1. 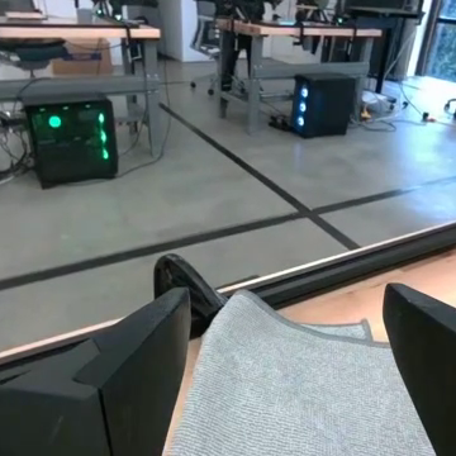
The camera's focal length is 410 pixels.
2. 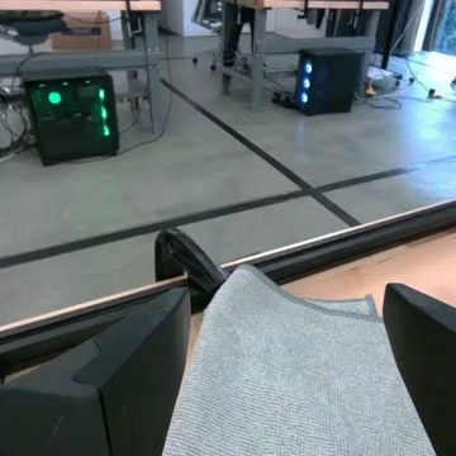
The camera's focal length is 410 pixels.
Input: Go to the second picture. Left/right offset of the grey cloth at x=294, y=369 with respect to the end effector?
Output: Right 0.7 inches
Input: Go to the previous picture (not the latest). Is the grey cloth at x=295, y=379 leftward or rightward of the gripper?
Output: Right
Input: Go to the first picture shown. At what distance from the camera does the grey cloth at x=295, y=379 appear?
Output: 10.5 inches
